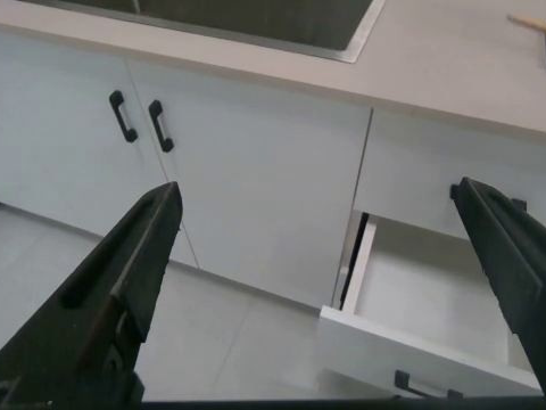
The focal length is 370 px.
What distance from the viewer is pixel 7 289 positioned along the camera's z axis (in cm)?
115.9

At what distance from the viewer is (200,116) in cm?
62.1

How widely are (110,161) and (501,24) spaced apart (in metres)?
0.787

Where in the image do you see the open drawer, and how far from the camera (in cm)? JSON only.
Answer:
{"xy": [430, 297], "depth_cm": 73.7}

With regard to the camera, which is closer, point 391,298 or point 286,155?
point 286,155

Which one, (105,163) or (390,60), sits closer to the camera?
(390,60)

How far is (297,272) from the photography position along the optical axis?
89.0 cm

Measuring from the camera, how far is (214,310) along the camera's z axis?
3.630ft

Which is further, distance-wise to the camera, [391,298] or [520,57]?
[391,298]

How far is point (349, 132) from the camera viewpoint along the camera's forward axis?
53.7 cm

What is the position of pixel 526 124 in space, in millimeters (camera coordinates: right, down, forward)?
(299, -95, 431)

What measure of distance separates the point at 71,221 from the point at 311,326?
0.762 meters

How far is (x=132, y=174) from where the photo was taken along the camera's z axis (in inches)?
32.58

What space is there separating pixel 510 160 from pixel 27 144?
3.175ft

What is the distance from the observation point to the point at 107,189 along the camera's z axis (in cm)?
91.2

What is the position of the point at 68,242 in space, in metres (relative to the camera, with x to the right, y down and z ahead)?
(-0.663, 0.119, 1.251)

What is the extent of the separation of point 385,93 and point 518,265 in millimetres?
418

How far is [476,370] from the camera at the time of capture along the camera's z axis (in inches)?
19.60
